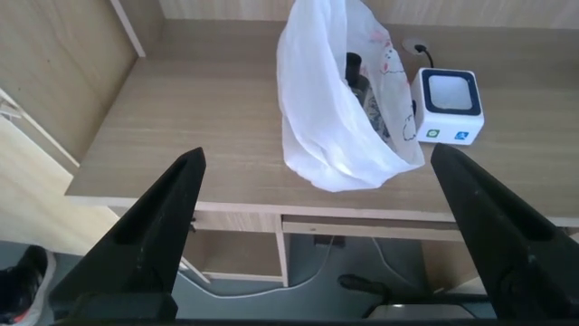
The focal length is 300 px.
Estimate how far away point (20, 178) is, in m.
0.55
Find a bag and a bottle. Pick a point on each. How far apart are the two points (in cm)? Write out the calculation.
Bag: pixel (346, 158), depth ≈ 37.1 cm
Bottle: pixel (358, 82), depth ≈ 42.2 cm
Gap in the image plane ≈ 11.1 cm
Depth gap = 42.2 - 37.1 = 5.1 cm
Straight-line distance = √(gap in the image plane² + depth gap²) = √(11.1² + 5.1²) = 12.2 cm
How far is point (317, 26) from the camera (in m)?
0.37
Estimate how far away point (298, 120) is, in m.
0.42
